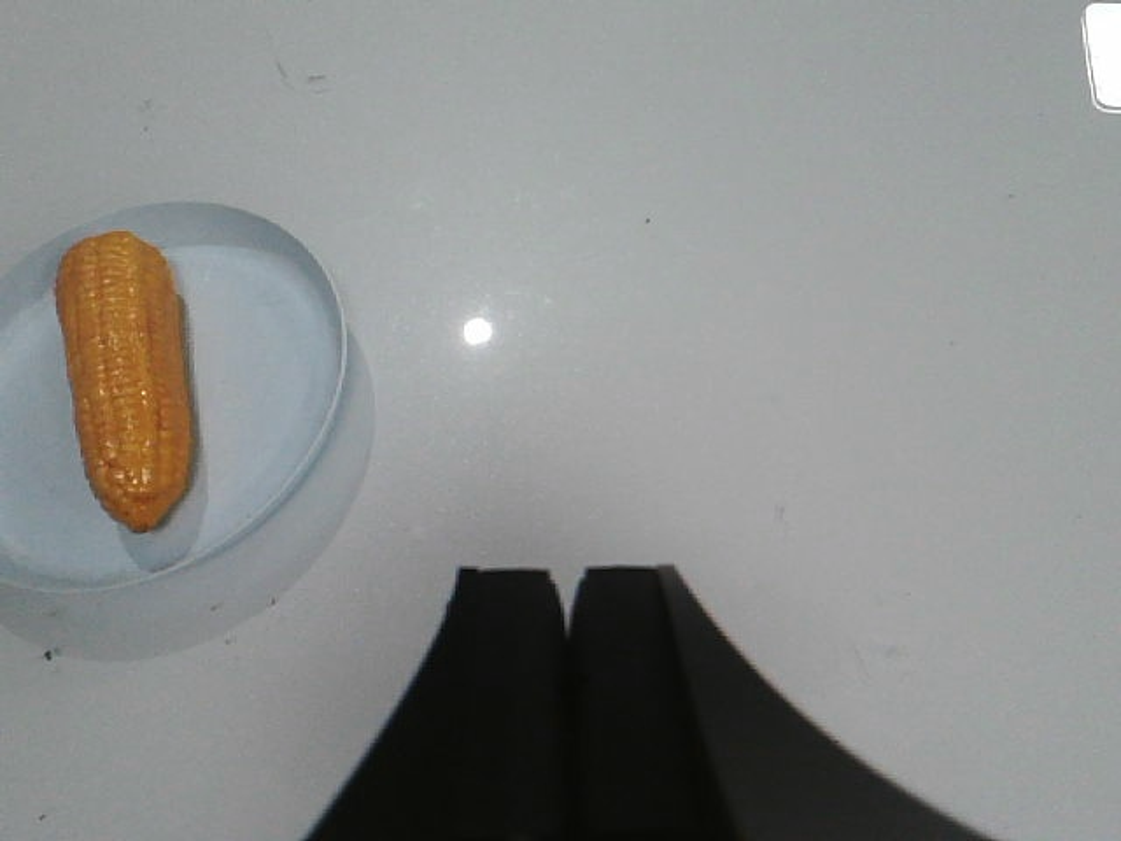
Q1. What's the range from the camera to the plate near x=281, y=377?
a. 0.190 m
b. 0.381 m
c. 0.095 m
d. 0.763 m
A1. b

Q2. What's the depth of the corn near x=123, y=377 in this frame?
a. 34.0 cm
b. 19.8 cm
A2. a

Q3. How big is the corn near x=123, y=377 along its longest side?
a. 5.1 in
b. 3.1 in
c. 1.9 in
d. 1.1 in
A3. a

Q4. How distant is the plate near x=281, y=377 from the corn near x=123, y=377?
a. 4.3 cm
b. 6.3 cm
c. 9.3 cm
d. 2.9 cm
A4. b

